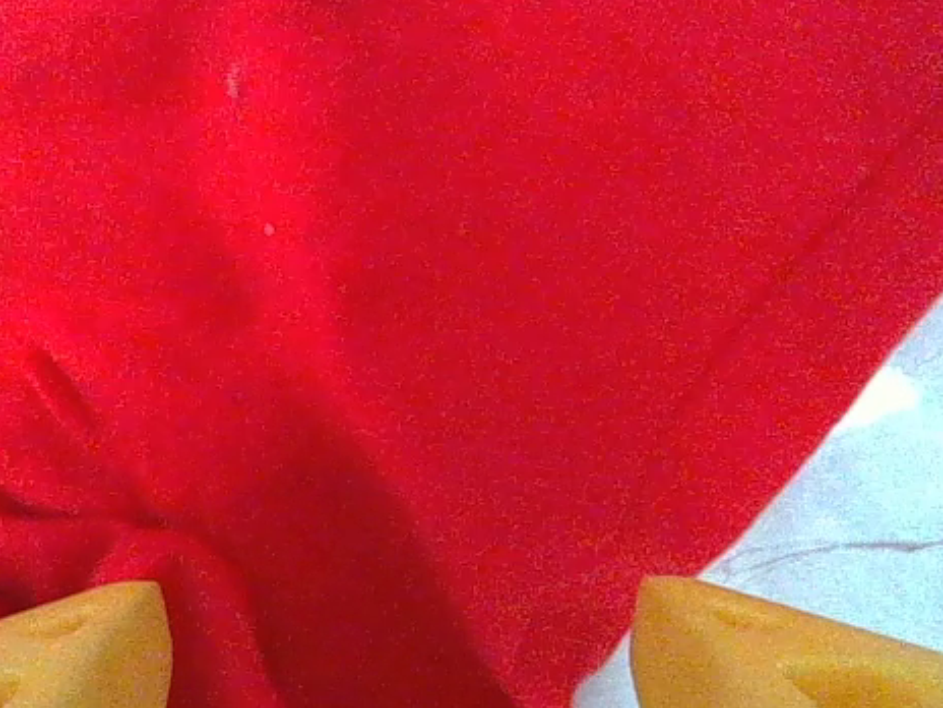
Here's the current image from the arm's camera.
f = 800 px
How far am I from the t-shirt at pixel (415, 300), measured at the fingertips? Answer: The t-shirt at pixel (415, 300) sits 5.1 cm from the gripper's fingertips.
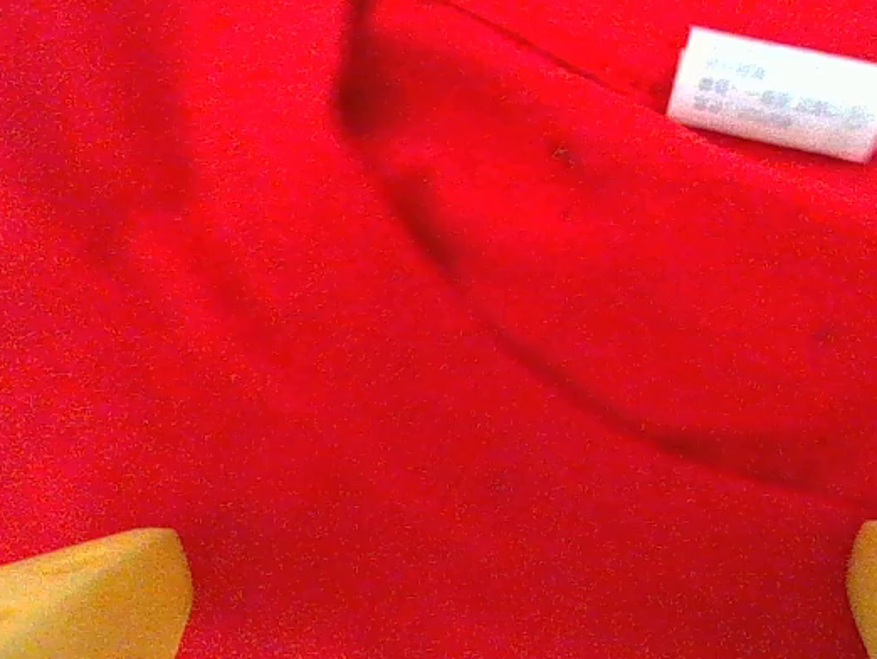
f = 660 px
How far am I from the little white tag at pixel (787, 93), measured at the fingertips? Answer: The little white tag at pixel (787, 93) sits 7.7 cm from the gripper's fingertips.
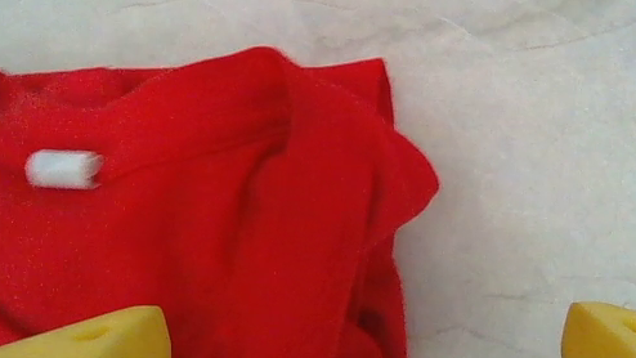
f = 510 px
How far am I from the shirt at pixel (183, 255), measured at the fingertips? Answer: The shirt at pixel (183, 255) sits 7.8 cm from the gripper's fingertips.
